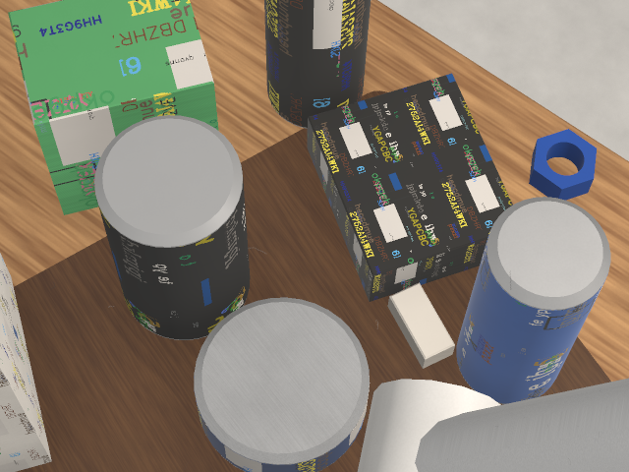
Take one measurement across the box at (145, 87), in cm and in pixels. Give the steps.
True size ≈ 8.6 cm
Edge pixels: (32, 114), (210, 73)
Apparent size = √((210 - 32)² + (114 - 73)²) = 183 px
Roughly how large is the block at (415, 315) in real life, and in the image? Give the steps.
True size ≈ 3.9 cm
Edge pixels: (402, 291), (440, 359)
Apparent size = √((440 - 402)² + (359 - 291)²) = 78 px
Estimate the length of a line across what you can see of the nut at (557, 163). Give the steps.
True size ≈ 3.3 cm
Edge pixels: (531, 160), (594, 168)
Apparent size = √((594 - 531)² + (168 - 160)²) = 64 px
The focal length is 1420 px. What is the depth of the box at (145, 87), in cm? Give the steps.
Distance = focal length × true size / apparent size = 1420 × 8.6 / 183 = 66.7 cm
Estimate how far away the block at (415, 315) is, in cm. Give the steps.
Distance = focal length × true size / apparent size = 1420 × 3.9 / 78 = 71.0 cm
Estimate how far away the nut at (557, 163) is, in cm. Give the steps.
Distance = focal length × true size / apparent size = 1420 × 3.3 / 64 = 73.2 cm
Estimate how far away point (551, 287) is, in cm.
59.5
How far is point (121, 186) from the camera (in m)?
0.626
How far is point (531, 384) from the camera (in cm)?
68.4
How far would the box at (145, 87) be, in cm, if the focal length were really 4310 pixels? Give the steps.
Distance = focal length × true size / apparent size = 4310 × 8.6 / 183 = 202.5 cm
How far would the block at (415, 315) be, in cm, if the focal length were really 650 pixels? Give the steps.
Distance = focal length × true size / apparent size = 650 × 3.9 / 78 = 32.5 cm
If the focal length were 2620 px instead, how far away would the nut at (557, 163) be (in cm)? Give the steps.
Distance = focal length × true size / apparent size = 2620 × 3.3 / 64 = 135.1 cm
